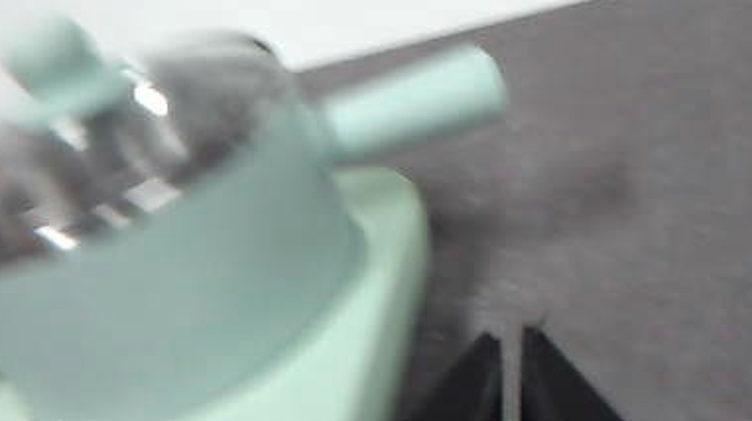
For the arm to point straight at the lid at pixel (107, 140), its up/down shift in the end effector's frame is 4.9 centimeters down.
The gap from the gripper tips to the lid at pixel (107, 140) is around 27.1 centimeters.
